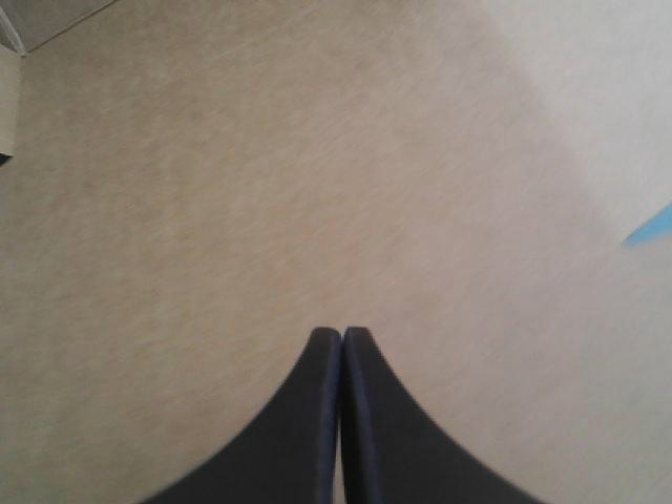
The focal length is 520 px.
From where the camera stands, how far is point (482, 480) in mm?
65

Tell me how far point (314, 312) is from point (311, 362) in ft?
0.57

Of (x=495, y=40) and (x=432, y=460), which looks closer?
(x=432, y=460)

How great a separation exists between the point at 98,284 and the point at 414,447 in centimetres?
25.0

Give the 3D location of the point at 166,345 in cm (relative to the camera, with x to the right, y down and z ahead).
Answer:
(-8.4, 5.9, 26.1)

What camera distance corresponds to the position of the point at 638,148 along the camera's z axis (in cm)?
34.8

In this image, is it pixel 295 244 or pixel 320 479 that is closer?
pixel 320 479

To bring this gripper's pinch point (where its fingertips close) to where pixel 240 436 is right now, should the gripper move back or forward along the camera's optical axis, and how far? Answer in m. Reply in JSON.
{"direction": "back", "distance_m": 0.047}

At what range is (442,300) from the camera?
0.28 m

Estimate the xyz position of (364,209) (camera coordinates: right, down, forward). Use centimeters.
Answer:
(1.8, -1.1, 31.1)

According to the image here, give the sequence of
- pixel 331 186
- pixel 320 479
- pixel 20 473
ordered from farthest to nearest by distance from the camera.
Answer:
pixel 331 186 > pixel 20 473 > pixel 320 479

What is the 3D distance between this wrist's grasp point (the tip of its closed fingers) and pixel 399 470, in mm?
56

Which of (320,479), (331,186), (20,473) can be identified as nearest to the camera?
(320,479)

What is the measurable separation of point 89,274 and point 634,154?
1.130 feet

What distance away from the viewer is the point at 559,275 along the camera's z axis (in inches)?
11.30

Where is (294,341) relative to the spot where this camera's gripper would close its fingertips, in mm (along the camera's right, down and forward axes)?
(-22, 25, 140)

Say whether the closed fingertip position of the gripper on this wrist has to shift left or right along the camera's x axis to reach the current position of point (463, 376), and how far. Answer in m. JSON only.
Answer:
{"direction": "right", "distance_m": 0.061}

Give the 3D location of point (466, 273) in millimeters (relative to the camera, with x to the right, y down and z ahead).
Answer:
(73, 25, 286)

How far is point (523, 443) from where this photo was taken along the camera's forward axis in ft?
0.77

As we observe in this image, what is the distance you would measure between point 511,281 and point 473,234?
0.116ft

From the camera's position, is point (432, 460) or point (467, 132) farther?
point (467, 132)

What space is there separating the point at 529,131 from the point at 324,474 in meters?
0.34

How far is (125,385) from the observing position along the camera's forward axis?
0.25 metres

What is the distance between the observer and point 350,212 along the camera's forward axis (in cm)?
30.9

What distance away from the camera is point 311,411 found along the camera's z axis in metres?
0.08

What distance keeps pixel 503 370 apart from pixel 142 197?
225 millimetres

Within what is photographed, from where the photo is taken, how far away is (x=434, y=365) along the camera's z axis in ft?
0.83
